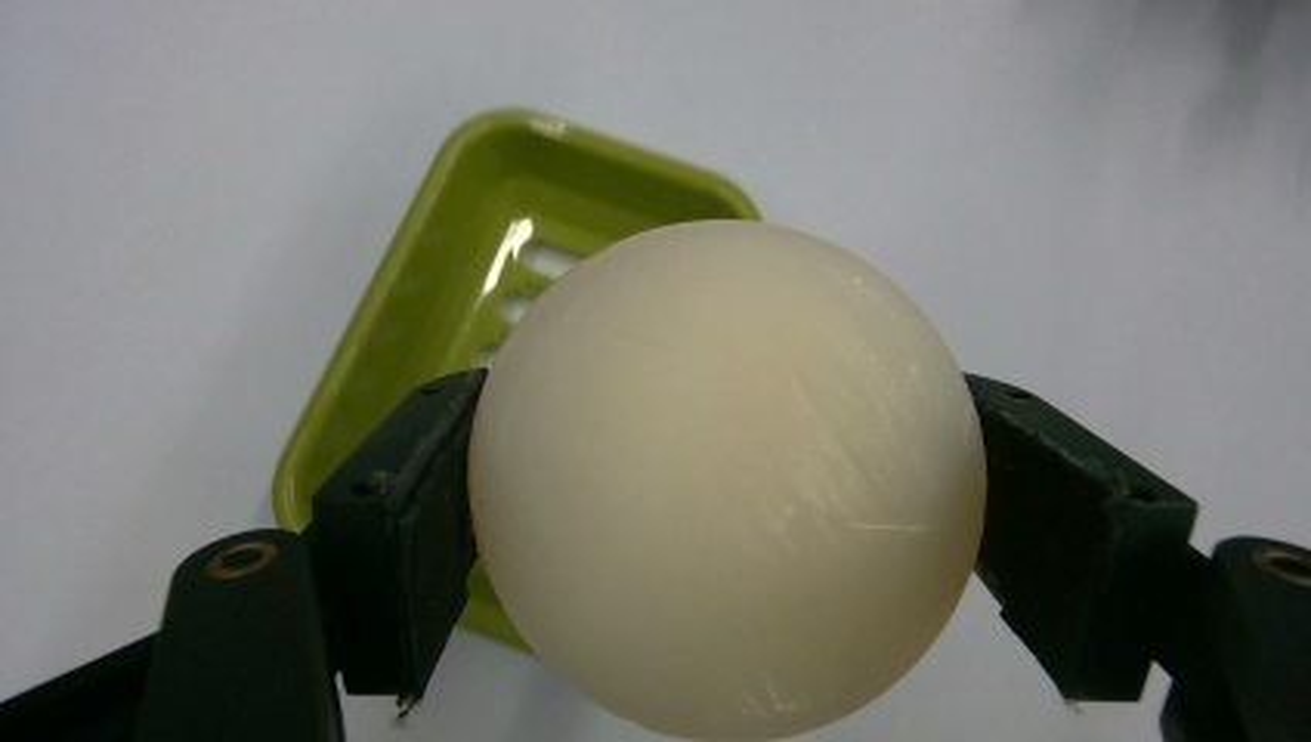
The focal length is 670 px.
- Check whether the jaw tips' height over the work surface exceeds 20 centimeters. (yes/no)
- No.
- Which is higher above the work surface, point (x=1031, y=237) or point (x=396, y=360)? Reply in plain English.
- The one that's higher is point (x=396, y=360).
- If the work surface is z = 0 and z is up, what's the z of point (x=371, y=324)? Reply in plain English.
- Point (x=371, y=324) is 3.8 centimeters above the work surface.
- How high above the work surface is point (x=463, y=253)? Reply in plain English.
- Measured up from the work surface, point (x=463, y=253) is at 1.7 centimeters.
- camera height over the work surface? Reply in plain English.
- The camera is 19.8 centimeters above the work surface.
